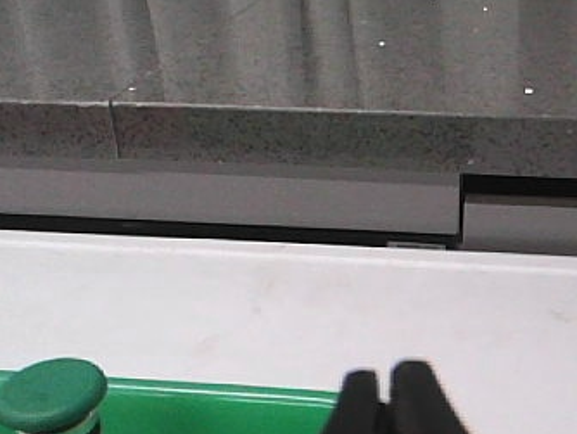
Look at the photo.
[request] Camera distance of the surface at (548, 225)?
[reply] 21.1 in
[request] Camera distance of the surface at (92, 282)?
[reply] 21.6 in
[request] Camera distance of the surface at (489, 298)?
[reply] 19.5 in
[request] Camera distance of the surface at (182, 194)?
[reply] 23.2 in
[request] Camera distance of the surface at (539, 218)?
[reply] 21.1 in
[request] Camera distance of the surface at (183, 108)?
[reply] 21.4 in
